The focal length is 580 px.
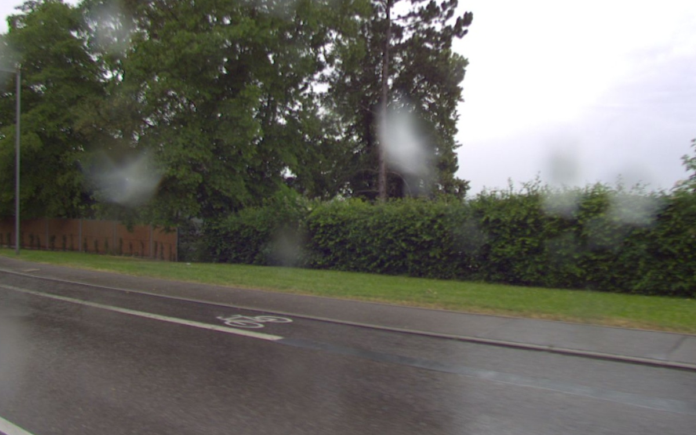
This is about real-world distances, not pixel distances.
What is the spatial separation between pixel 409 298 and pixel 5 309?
328 inches

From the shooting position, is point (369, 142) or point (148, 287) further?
point (369, 142)

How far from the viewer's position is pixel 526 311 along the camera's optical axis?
9.46m

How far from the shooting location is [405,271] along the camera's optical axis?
16.9 m

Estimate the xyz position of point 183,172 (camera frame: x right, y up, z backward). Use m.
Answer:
(-5.86, 1.56, -20.62)

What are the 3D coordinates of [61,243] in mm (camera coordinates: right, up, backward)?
(-16451, -1434, -33181)

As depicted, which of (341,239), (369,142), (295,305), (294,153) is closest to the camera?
(295,305)

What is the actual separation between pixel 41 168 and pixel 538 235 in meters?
30.2

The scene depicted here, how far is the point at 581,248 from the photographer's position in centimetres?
1346

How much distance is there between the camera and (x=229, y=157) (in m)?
21.4

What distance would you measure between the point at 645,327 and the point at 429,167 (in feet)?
89.3

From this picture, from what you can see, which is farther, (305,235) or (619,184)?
(305,235)

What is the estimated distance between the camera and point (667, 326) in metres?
7.98

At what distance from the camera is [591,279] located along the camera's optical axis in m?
13.5

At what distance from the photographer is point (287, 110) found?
2551 cm

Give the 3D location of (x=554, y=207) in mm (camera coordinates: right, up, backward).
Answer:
(4994, 246, -13993)

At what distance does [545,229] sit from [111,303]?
10184mm

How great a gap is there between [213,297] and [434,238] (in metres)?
6.34

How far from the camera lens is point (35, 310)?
11812 mm

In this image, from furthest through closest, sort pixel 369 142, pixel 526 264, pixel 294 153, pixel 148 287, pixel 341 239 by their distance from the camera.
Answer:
pixel 369 142
pixel 294 153
pixel 341 239
pixel 148 287
pixel 526 264

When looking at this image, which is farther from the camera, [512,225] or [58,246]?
[58,246]

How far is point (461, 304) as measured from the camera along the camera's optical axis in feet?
34.6

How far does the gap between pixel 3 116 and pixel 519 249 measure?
3134 centimetres
